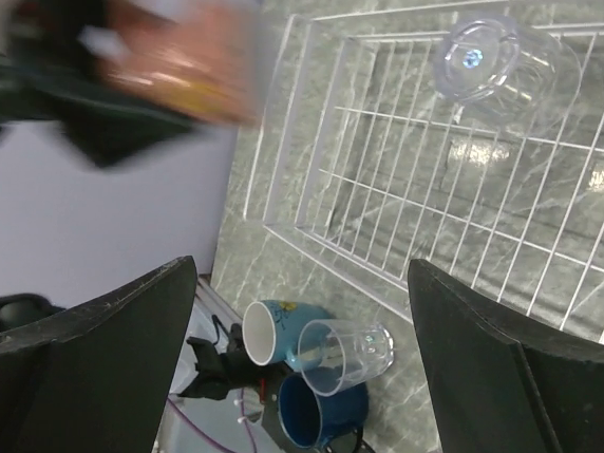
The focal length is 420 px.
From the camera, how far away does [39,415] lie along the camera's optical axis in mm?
69

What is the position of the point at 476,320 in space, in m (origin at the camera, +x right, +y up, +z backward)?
(0.037, -0.020, -0.088)

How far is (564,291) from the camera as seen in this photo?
0.355 m

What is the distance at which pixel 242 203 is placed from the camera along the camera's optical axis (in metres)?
0.820

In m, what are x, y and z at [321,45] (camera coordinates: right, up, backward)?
(0.031, 0.285, -0.645)

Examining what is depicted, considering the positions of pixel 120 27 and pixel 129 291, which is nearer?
pixel 129 291

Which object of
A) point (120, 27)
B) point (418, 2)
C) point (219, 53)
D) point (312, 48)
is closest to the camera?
point (219, 53)

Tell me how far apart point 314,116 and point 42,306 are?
448mm

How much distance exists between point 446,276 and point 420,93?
41.7 centimetres

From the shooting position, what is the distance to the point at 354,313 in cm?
55.9

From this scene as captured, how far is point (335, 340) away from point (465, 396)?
0.461 meters

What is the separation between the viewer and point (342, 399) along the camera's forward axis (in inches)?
19.81

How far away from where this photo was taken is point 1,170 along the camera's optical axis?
692 mm

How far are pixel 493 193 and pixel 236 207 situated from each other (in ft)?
1.770

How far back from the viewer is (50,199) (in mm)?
743

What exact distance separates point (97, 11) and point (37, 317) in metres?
0.355

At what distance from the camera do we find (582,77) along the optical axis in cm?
34.9

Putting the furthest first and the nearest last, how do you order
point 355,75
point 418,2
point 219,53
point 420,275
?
point 355,75, point 418,2, point 219,53, point 420,275

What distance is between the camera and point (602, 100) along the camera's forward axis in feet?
1.101

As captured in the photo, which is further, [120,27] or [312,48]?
[312,48]

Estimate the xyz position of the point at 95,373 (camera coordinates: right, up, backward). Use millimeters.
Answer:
(-42, -30, -86)

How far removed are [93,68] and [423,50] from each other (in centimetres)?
37.1

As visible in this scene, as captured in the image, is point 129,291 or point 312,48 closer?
point 129,291
